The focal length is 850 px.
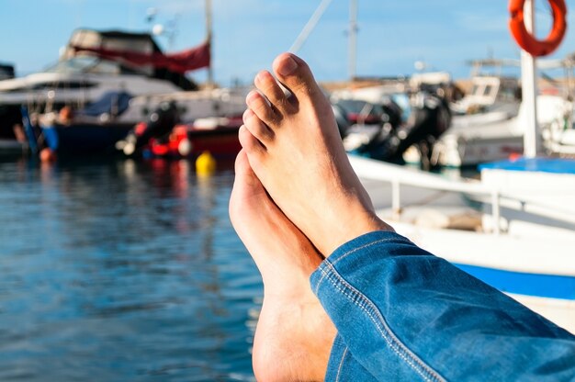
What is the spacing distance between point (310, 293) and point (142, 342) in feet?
9.00

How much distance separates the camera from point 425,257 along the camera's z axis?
5.05 ft

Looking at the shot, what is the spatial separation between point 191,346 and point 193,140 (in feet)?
54.8

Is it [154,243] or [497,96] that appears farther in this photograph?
[497,96]

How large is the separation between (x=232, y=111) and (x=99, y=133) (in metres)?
4.14

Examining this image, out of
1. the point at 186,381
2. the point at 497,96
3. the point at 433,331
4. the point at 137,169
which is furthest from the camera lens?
the point at 497,96

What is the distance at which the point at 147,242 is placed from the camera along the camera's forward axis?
8336 millimetres

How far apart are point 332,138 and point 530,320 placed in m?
1.00

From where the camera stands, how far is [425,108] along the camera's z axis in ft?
57.7

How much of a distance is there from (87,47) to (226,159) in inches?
374

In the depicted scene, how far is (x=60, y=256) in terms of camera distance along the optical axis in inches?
301

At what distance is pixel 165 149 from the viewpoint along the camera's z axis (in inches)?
862

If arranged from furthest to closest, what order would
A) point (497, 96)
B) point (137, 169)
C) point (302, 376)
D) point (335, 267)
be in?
point (497, 96), point (137, 169), point (302, 376), point (335, 267)

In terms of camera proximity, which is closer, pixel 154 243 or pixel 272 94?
pixel 272 94

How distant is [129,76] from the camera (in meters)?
28.1

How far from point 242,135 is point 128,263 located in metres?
4.98

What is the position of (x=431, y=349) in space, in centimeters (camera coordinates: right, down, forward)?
(23, 25, 135)

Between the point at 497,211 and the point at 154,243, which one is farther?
the point at 154,243

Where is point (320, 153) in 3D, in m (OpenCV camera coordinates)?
(0.09, -0.10, 2.22)

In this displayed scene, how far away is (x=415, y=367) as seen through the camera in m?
1.37

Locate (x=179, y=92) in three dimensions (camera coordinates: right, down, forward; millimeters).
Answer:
(-3724, -3407, 29328)

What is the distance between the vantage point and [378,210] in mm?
5410

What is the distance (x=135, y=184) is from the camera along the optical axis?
15.2 meters
